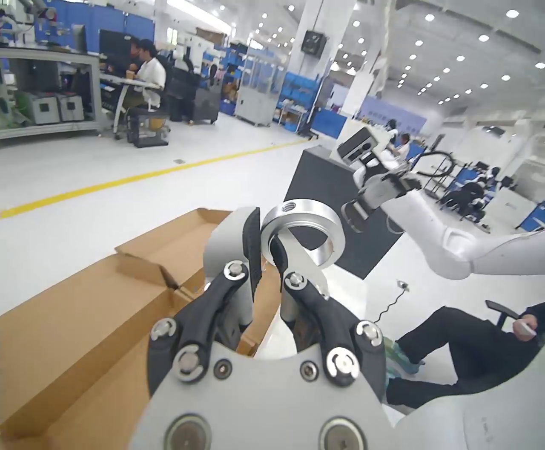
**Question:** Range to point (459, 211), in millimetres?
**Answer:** 4710 millimetres

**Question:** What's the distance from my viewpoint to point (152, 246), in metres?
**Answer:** 0.605 metres

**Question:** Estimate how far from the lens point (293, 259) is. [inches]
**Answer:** 3.9 inches

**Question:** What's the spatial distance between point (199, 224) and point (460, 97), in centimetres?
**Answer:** 876.7 centimetres

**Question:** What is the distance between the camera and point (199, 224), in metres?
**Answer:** 0.762 metres

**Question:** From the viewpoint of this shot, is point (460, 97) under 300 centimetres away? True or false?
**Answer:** false

